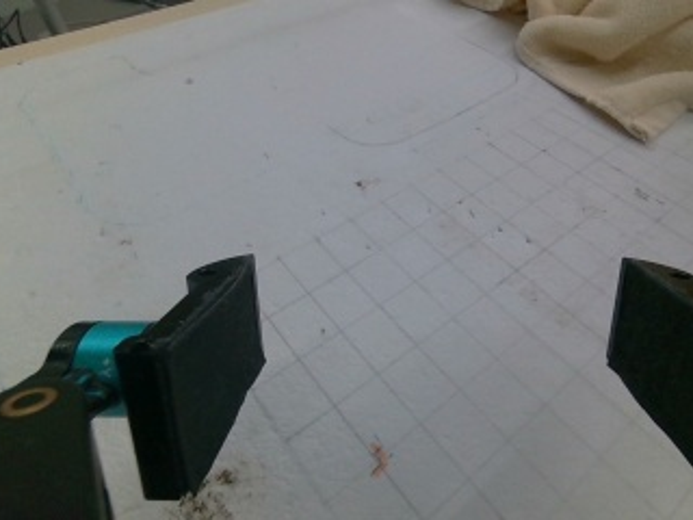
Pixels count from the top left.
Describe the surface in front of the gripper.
It is a white, slightly dirty surface marked with a drawn grid and some curved lines.

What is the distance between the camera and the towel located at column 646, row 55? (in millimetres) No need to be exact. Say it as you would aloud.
two hundred eighty-eight millimetres

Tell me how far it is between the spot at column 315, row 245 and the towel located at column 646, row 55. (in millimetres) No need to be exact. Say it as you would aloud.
two hundred fifty-five millimetres

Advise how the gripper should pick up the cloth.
Pinch a raised fold of the fabric between the jaws and lift it gently.

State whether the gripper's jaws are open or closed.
Wide open

